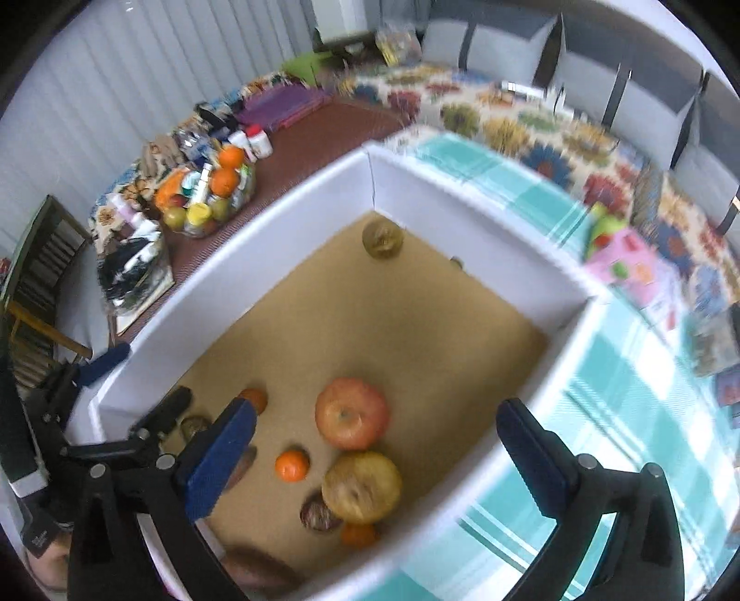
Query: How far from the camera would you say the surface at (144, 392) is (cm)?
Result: approximately 26.5 centimetres
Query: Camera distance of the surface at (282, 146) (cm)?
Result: approximately 63.9 centimetres
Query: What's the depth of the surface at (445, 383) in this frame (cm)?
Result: approximately 27.6 centimetres
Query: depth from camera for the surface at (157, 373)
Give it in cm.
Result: approximately 27.0 centimetres
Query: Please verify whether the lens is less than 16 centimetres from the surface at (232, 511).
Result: no
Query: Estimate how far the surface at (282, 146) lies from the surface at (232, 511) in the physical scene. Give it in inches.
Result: approximately 31.3 inches
